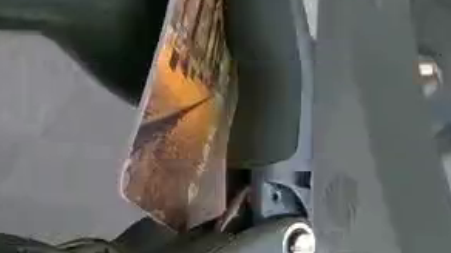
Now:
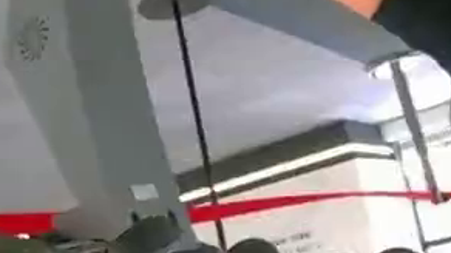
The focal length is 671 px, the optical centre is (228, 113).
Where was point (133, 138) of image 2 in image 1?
out of view
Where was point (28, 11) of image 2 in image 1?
[334, 167]
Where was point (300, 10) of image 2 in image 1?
out of view
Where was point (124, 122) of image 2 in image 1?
out of view
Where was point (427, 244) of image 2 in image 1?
out of view
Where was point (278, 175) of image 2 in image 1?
out of view
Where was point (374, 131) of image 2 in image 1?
out of view
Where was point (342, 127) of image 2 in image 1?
out of view
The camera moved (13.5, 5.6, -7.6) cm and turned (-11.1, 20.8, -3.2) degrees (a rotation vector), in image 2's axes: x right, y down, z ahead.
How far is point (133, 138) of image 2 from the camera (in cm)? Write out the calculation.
Match in image 1: out of view, so can't triangulate
Depth ~ 129.2 cm
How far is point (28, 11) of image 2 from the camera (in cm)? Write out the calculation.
Match in image 1: (334, 167)
Lens distortion: small
Without the rotation = (334, 167) rotated by (11.1, -20.8, 3.2) degrees = (87, 34)
Parallax in x = 87 - 28 = 59 px
Pixels from centre = 87 - 228 = -141 px
Depth = (focal length * move right - pixels from centre * move ahead) / parallax = (671 * 13.5 - (-141) * (-7.6)) / 59 = (9058.5 - 1071.6) / 59 = 7986.9 / 59 = 135.4 cm
